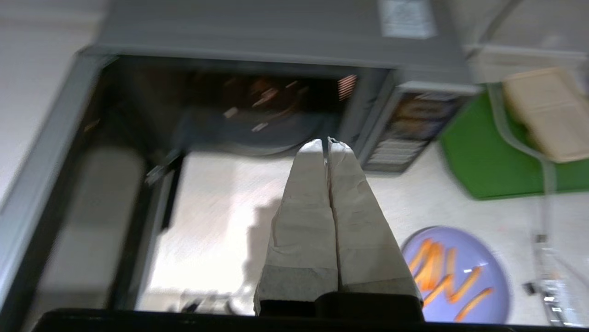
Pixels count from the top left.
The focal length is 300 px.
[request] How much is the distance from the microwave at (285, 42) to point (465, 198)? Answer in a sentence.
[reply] The vector from the microwave at (285, 42) to point (465, 198) has a length of 477 millimeters.
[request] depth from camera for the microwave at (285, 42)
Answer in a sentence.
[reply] From the viewpoint of this photo, the microwave at (285, 42) is 390 millimeters away.
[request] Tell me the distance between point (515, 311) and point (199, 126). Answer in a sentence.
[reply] In the real scene, point (515, 311) and point (199, 126) are separated by 668 millimeters, point to point.
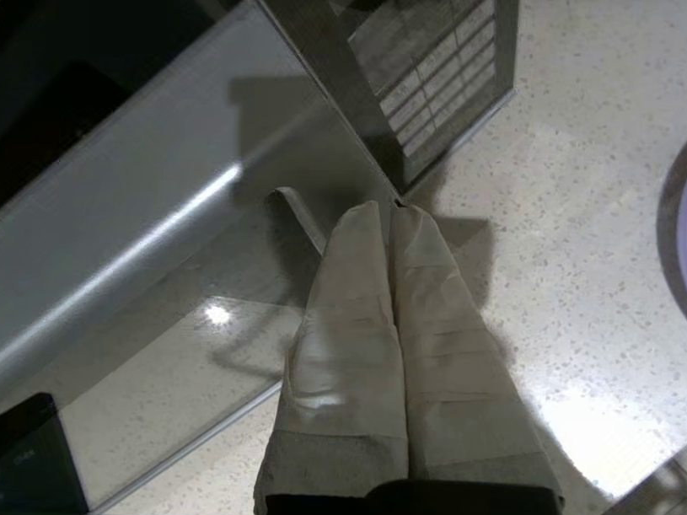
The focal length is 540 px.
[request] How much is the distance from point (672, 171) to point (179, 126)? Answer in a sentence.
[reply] The vector from point (672, 171) to point (179, 126) has a length of 338 millimeters.
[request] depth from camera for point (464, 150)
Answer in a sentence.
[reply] From the viewpoint of this photo, point (464, 150) is 381 millimeters away.
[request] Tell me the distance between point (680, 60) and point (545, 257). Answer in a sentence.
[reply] In the real scene, point (680, 60) and point (545, 257) are separated by 154 millimeters, point to point.
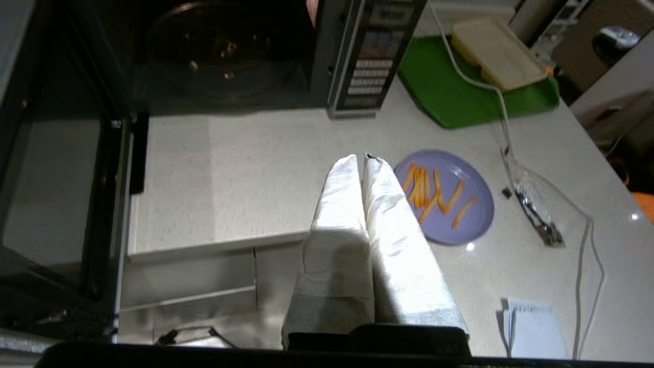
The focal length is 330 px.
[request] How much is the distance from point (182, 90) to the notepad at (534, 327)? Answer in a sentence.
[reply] The vector from point (182, 90) to the notepad at (534, 327) has a length of 716 millimeters.
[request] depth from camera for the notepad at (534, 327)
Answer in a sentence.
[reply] From the viewpoint of this photo, the notepad at (534, 327) is 517 millimeters away.
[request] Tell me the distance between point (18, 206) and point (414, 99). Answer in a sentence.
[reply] In the real scene, point (18, 206) and point (414, 99) are separated by 699 millimeters, point to point.
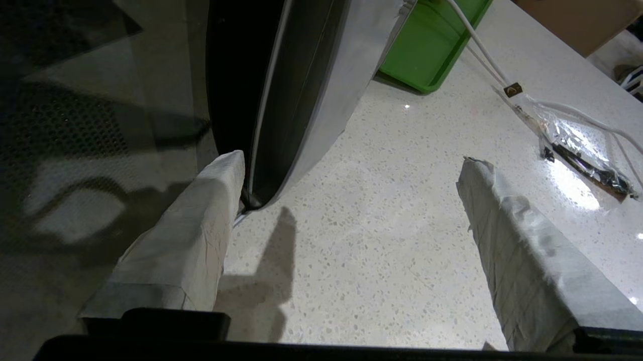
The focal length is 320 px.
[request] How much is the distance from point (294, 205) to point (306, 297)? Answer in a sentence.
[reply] The vector from point (294, 205) to point (306, 297) has a length of 80 millimeters.
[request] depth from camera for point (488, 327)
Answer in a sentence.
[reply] From the viewpoint of this photo, point (488, 327) is 291 millimeters away.
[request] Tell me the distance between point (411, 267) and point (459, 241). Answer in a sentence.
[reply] In the real scene, point (411, 267) and point (459, 241) are separated by 67 millimeters, point to point.
